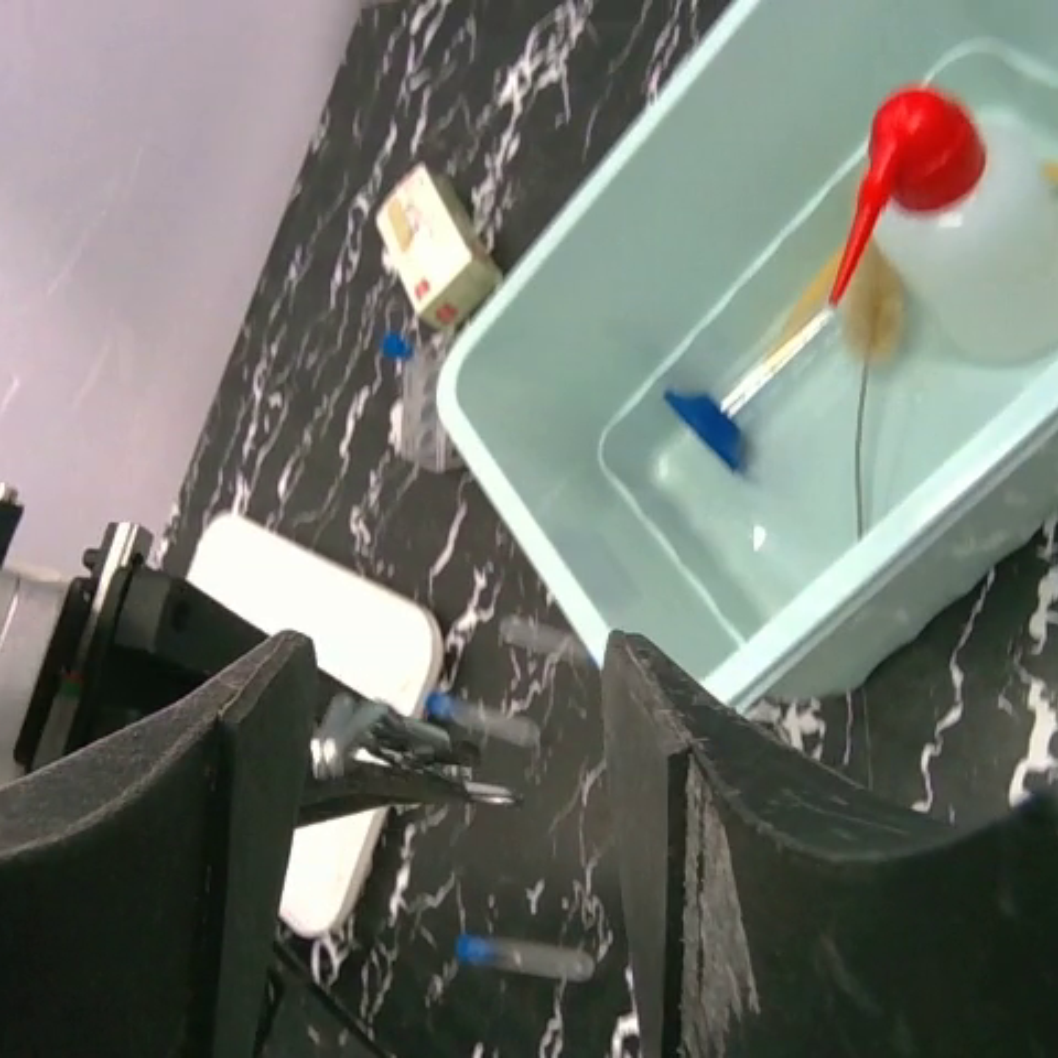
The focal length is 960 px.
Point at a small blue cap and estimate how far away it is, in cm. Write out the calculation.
Location: (704, 422)
Edge pixels: (677, 390), (749, 462)
Span in pixels = sqrt((749 - 677)^2 + (462 - 390)^2) = 102 px
Actual span ≈ 5.1 cm
Distance = focal length * actual span / span in pixels = 960 * 5.1 / 102 = 48.0 cm
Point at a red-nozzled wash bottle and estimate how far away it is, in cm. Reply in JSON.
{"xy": [1001, 254], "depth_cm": 34.2}
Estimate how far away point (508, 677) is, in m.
0.56
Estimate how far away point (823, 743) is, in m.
0.43
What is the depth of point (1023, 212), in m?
0.33
